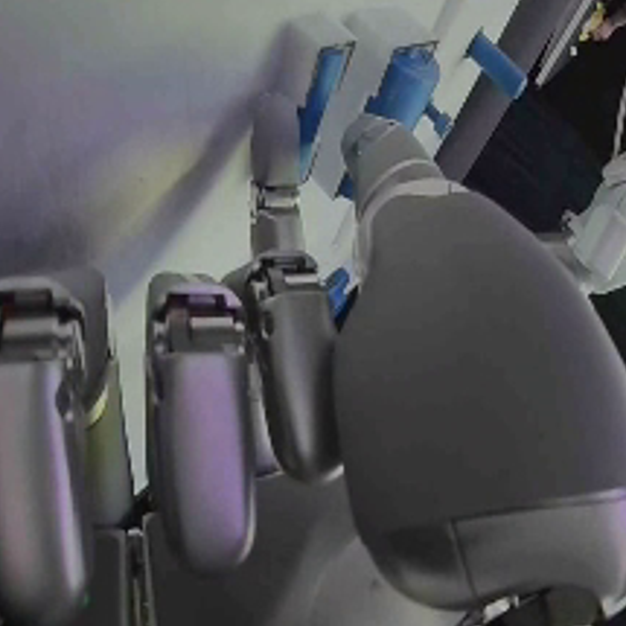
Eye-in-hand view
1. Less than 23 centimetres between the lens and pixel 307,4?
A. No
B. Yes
B
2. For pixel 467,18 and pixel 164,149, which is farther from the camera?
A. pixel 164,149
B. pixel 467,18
B
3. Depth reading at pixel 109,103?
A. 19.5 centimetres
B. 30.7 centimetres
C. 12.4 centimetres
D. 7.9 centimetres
D
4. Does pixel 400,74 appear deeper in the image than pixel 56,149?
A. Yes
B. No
A
